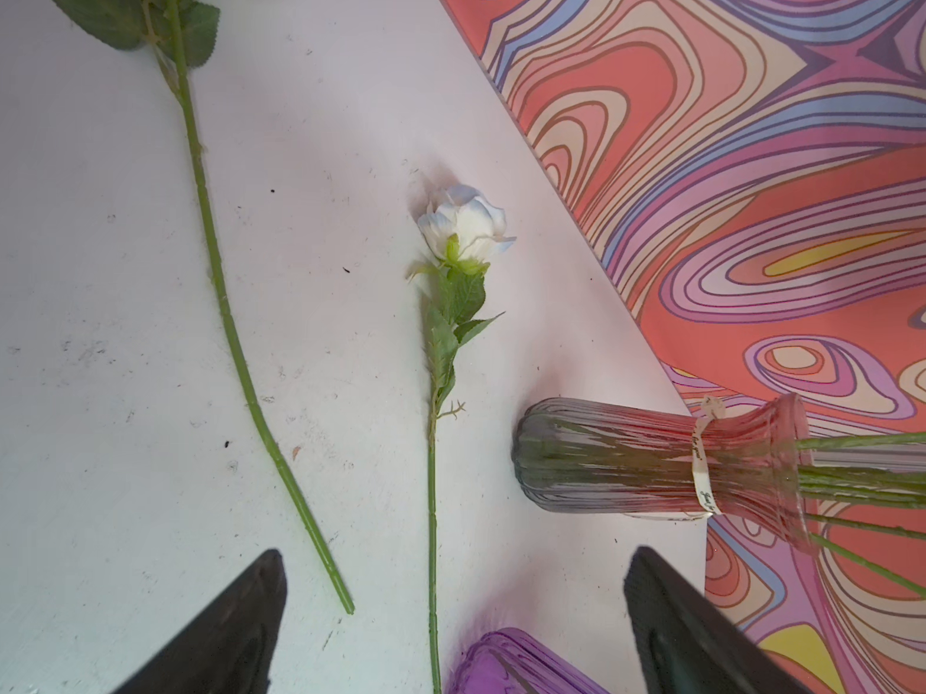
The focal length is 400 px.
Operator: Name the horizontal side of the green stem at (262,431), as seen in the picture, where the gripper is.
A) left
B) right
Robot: B) right
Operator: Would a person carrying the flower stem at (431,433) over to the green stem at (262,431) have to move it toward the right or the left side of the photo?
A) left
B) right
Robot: A) left
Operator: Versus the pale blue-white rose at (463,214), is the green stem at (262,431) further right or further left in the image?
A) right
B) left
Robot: B) left
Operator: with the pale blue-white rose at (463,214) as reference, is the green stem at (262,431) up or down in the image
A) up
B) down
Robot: B) down
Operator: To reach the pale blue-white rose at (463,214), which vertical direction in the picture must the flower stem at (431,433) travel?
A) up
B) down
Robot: A) up
